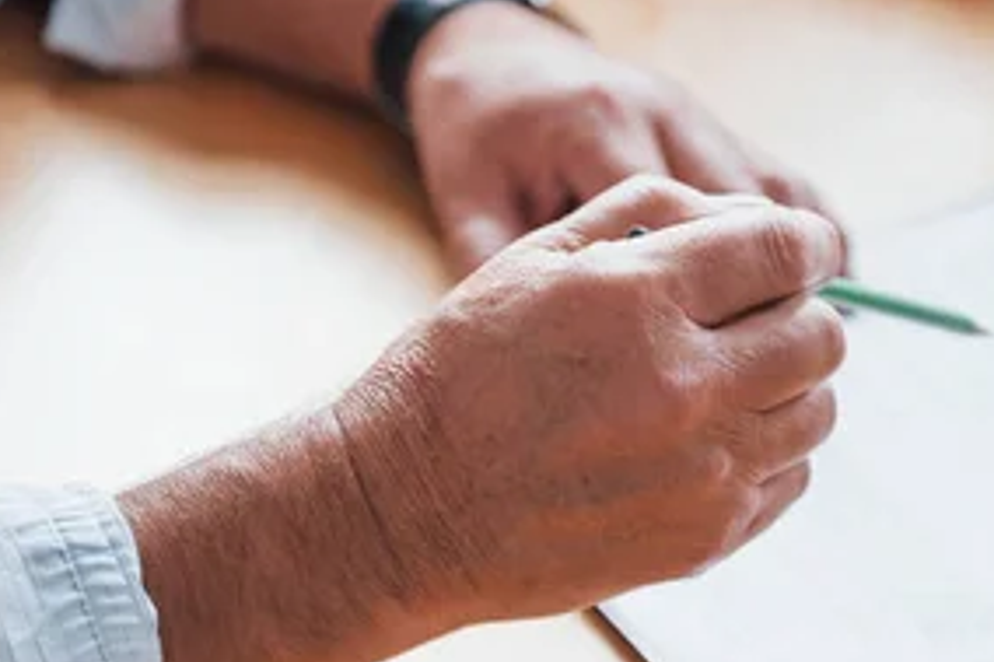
camera depth of the green pen at (883, 302) = 102.3 cm
camera depth of the black wristwatch = 113.9 cm
